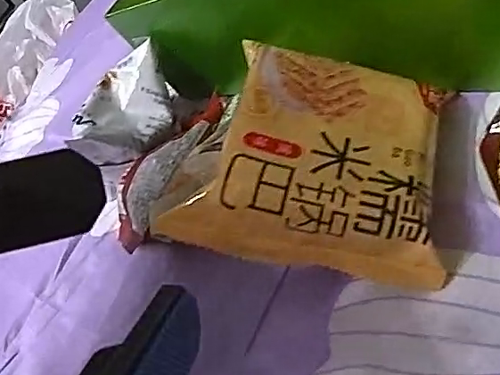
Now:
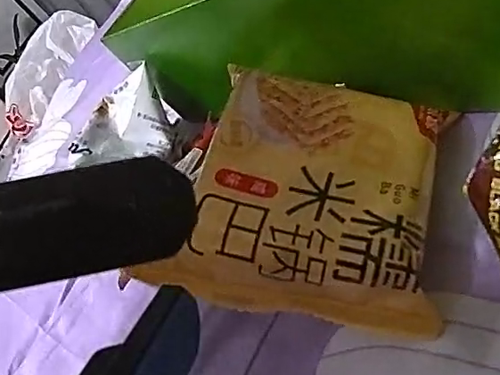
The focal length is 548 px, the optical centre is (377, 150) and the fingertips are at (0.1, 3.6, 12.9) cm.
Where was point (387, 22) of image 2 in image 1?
[394, 8]
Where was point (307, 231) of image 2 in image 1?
[330, 188]
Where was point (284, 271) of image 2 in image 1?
[309, 224]
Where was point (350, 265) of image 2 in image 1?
[369, 218]
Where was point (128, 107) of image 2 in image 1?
[131, 82]
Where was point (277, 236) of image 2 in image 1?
[304, 191]
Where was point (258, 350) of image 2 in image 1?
[269, 305]
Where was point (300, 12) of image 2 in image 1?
out of view
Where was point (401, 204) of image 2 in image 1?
[411, 167]
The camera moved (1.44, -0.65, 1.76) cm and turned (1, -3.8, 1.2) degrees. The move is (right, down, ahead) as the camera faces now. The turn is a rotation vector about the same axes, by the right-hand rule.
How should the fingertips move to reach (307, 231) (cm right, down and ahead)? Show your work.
In image 1: (330, 188)
Lens distortion: small
With the camera's turn undone = (330, 188) rotated by (-1, 3.8, -1.2) degrees = (367, 198)
Disparity in x = 367 - 307 = 60 px
Pixels from centre = 367 - 377 = -10 px
Depth = (focal length * move right - pixels from centre * move ahead) / disparity = (548 * 1.44 - (-10) * 1.76) / 60 = (789.12 - (-17.6)) / 60 = 806.72 / 60 = 13.4 cm
Right of the camera = (x - centre x) * depth / focal length = (307 - 377) * 13.4 / 548 = -1.7 cm
Down from the camera = (y - centre y) * depth / focal length = (231 - 150) * 13.4 / 548 = 2.0 cm
From the fingertips = (right, down, depth) - fingertips = (-1.7, 2.0, 13.4) - (0.1, 3.6, 12.9) = (-1.8, -1.6, 0.5) cm
Between the fingers? maybe
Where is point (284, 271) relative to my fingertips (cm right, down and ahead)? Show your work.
In image 1: (309, 224)
Lens distortion: small
With the camera's turn undone = (309, 224) rotated by (-1, 3.8, -1.2) degrees = (347, 234)
Disparity in x = 347 - 284 = 63 px
Pixels from centre = 347 - 377 = -30 px
Depth = (focal length * move right - pixels from centre * move ahead) / disparity = (548 * 1.44 - (-30) * 1.76) / 63 = (789.12 - (-52.8)) / 63 = 841.92 / 63 = 13.4 cm
Right of the camera = (x - centre x) * depth / focal length = (284 - 377) * 13.4 / 548 = -2.3 cm
Down from the camera = (y - centre y) * depth / focal length = (271 - 150) * 13.4 / 548 = 3.0 cm
From the fingertips = (right, down, depth) - fingertips = (-2.3, 3.0, 13.4) - (0.1, 3.6, 12.9) = (-2.4, -0.6, 0.5) cm
Between the fingers? maybe
